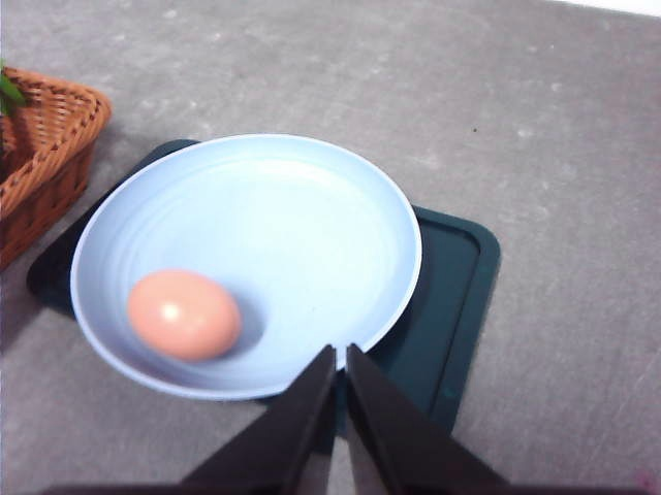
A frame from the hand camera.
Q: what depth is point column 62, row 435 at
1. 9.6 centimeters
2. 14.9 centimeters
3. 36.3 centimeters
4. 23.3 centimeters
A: 4
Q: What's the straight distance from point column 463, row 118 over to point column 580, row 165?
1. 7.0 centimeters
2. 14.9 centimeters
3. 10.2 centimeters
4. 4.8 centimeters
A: 3
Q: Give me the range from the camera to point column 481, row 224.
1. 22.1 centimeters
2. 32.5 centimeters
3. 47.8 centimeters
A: 2
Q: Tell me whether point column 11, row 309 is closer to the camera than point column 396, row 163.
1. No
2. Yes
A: 2
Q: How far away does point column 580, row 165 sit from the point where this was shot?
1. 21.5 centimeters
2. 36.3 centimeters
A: 2
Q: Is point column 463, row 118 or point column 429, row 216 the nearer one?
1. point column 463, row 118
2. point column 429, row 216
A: 2
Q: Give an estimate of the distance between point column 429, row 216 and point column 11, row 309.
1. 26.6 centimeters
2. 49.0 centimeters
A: 1
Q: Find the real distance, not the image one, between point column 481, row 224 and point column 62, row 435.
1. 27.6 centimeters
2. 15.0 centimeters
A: 1
